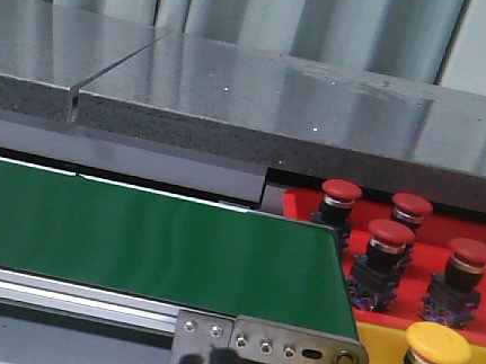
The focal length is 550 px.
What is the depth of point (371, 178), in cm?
60.1
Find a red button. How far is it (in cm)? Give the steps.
Position in the image: (341, 189)
Endpoints: (323, 185), (361, 196)
Size in the image = sqrt((361 - 323)**2 + (196 - 185)**2) = 40 px
Physical size ~ 3.6 cm
Distance from the camera = focal length * physical size / size in the image = 550 * 3.6 / 40 = 49.5 cm
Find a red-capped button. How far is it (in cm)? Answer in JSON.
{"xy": [471, 251], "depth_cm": 45.1}
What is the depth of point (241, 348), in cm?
32.7
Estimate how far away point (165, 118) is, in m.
0.599
